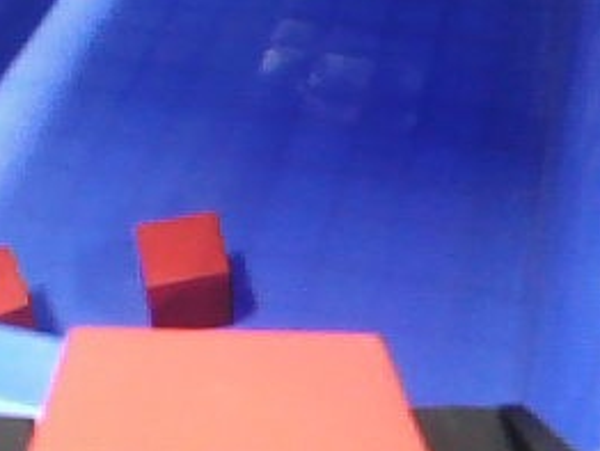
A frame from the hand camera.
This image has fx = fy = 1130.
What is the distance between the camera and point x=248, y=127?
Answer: 0.579 metres
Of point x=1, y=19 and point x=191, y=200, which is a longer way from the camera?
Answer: Point x=1, y=19
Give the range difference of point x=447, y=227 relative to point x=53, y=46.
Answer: -0.099 metres
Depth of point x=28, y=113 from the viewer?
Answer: 0.583 metres
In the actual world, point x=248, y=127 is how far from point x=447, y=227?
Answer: 0.119 metres
